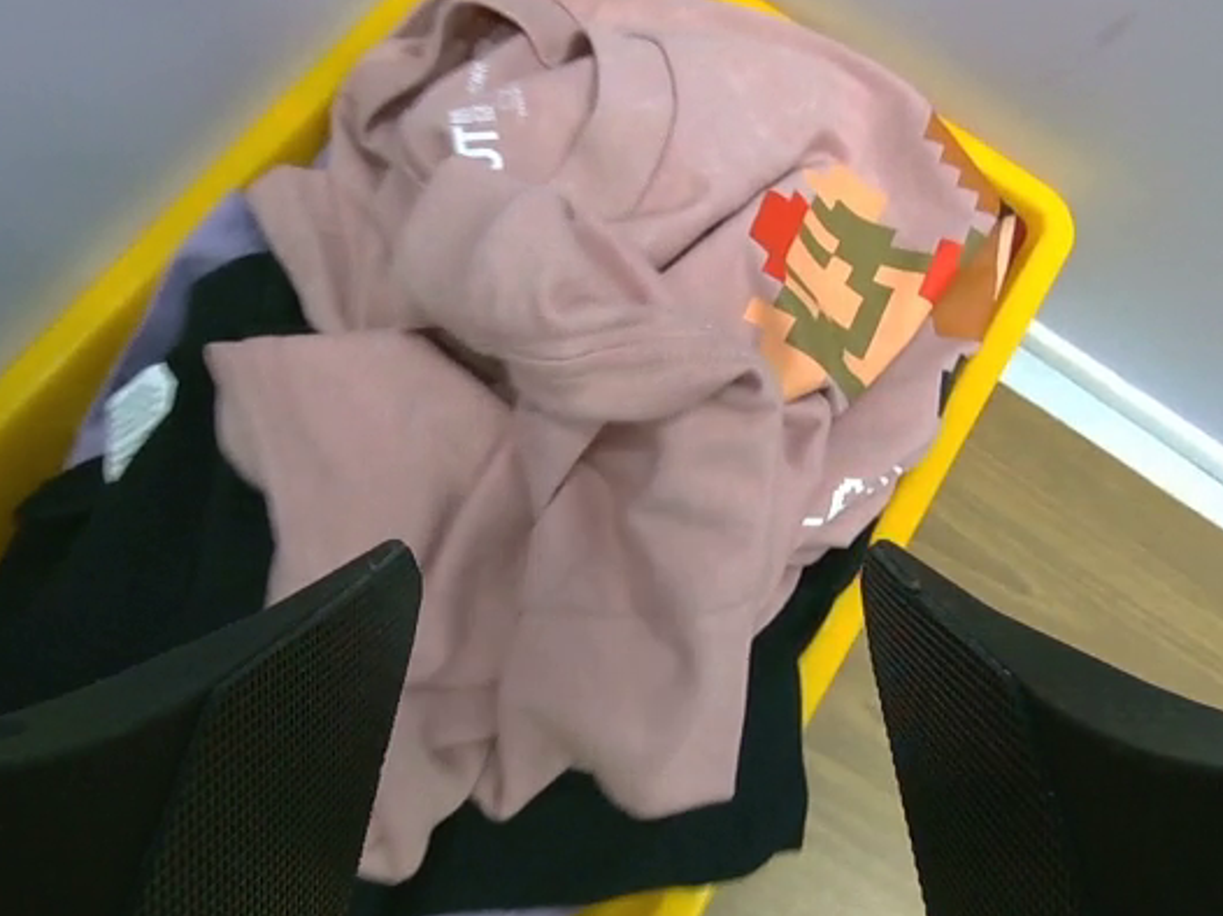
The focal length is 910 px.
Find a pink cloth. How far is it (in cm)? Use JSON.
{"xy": [608, 461], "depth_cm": 20.4}
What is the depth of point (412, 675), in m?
0.203
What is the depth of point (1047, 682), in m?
0.088
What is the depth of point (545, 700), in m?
0.206
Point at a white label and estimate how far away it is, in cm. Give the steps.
Pixel: (138, 405)
Edges: (105, 450), (167, 366)
Span in pixels = sqrt((167 - 105)^2 + (450 - 366)^2) = 104 px
True span ≈ 2.8 cm
Distance from the camera = focal length * true span / span in pixels = 910 * 2.8 / 104 = 24.5 cm
